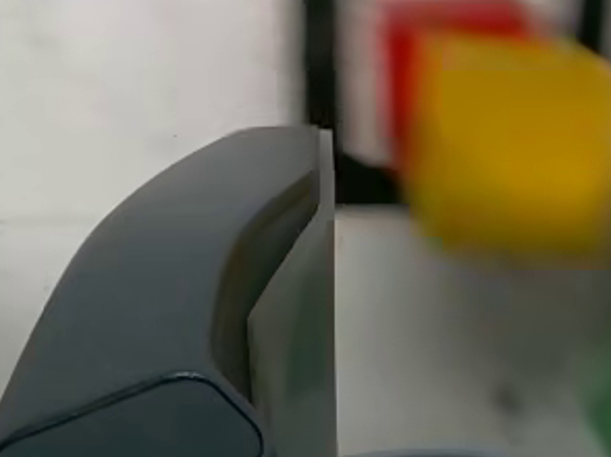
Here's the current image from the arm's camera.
What's the camera depth reading for point (512, 433)? [centimeters] Answer in JSON. -> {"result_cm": 29.4}
Measure the straight-line distance from point (481, 298) to point (321, 82). [centimeters] Answer in JSON. -> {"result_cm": 9.0}
Please tell me whether point (80, 310) or point (321, 82) is farther from the camera. Answer in JSON. -> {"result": "point (321, 82)"}
camera to point (36, 117) distance pls
[centimeters] Answer in JSON. -> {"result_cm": 25.5}
